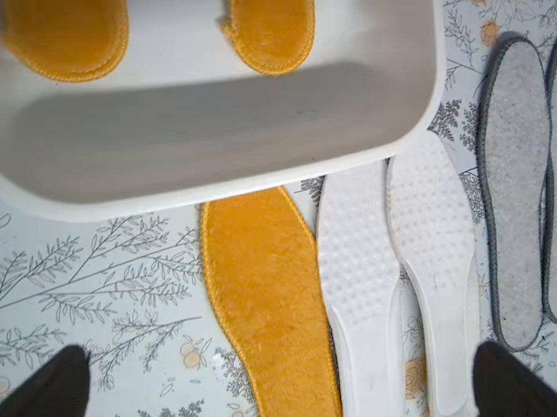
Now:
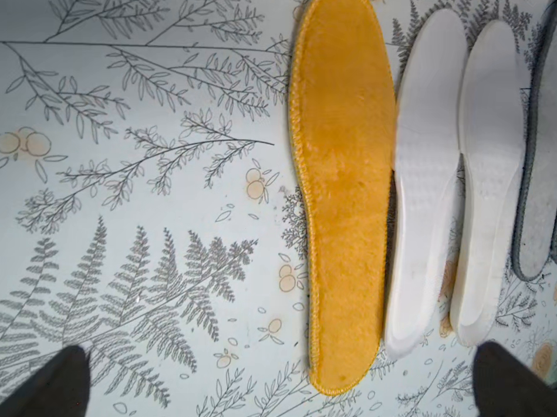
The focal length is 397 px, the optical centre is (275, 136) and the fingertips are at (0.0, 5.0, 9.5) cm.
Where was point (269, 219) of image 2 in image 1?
[211, 379]
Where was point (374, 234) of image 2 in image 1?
[317, 366]
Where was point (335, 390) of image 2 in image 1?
out of view
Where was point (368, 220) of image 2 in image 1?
[307, 356]
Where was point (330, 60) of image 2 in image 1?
[235, 236]
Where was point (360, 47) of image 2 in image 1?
[262, 214]
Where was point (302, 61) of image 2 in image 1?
[209, 246]
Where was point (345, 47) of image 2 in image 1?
[247, 219]
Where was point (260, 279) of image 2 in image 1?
out of view
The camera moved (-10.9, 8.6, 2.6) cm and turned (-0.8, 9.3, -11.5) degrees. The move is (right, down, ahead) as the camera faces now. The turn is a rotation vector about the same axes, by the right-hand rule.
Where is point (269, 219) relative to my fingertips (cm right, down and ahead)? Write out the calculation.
In image 1: (211, 379)
Lens distortion: small
With the camera's turn undone = (211, 379) rotated by (0.8, -9.3, 11.5) degrees = (94, 359)
Parallax in x = 94 - 269 = -175 px
Pixels from centre = 94 - 275 = -181 px
Depth = (focal length * move right - pixels from centre * move ahead) / parallax = (397 * (-10.9) - (-181) * 2.6) / (-175) = (-4327.3 - (-470.6)) / (-175) = -3856.7 / (-175) = 22.0 cm
Right of the camera ≈ -0.3 cm
Down from the camera ≈ 4.3 cm
From the fingertips = (right, down, depth) - fingertips = (-0.3, 4.3, 22.0) - (0.0, 5.0, 9.5) = (-0.3, -0.7, 12.5) cm
Between the fingers? no
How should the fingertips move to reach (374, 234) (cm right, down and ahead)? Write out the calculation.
In image 1: (317, 366)
Lens distortion: small
With the camera's turn undone = (317, 366) rotated by (0.8, -9.3, 11.5) degrees = (207, 357)
Parallax in x = 207 - 374 = -167 px
Pixels from centre = 207 - 275 = -68 px
Depth = (focal length * move right - pixels from centre * move ahead) / parallax = (397 * (-10.9) - (-68) * 2.6) / (-167) = (-4327.3 - (-176.8)) / (-167) = -4150.5 / (-167) = 24.9 cm
Right of the camera ≈ 6.2 cm
Down from the camera ≈ 5.8 cm
From the fingertips = (right, down, depth) - fingertips = (6.2, 5.8, 24.9) - (0.0, 5.0, 9.5) = (6.2, 0.8, 15.4) cm
Between the fingers? no
